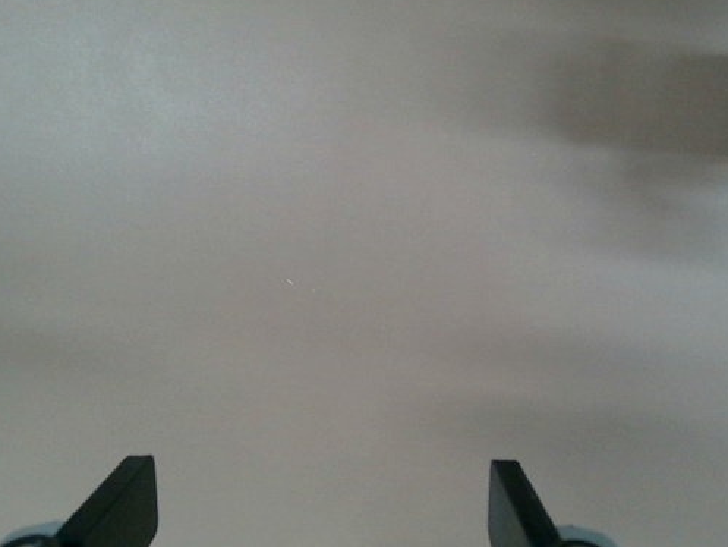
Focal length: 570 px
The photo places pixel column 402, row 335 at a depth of 566 mm.
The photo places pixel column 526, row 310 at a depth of 561 mm.
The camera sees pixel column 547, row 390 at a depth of 572 mm.
